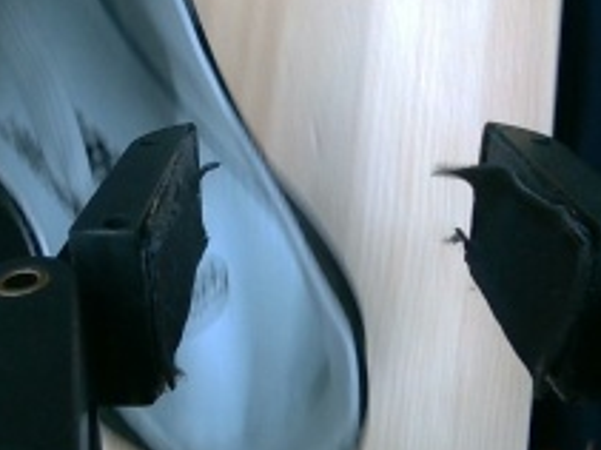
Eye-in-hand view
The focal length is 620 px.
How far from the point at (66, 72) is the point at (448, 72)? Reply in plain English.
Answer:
Just about 11 centimetres.
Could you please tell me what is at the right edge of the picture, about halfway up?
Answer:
A black gripper jaw
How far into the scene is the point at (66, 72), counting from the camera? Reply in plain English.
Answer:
That's 17 centimetres.
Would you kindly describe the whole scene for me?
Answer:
Two worn black gripper jaws are open above a light wooden surface. A smooth, pale bluish-white object with a curved dark edge and some dark smudges lies on the left. The picture is somewhat blurry.
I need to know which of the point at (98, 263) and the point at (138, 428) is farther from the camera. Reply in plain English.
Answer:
My answer is the point at (138, 428).
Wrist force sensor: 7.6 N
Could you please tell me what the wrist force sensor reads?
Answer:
7.6 N
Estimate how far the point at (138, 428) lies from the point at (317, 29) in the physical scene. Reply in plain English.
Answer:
Close to 12 centimetres.
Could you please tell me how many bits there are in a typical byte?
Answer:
Eight bits
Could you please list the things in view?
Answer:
Two black gripper jaws with torn padding, a pale curved object with a dark edge, and a light wooden surface.
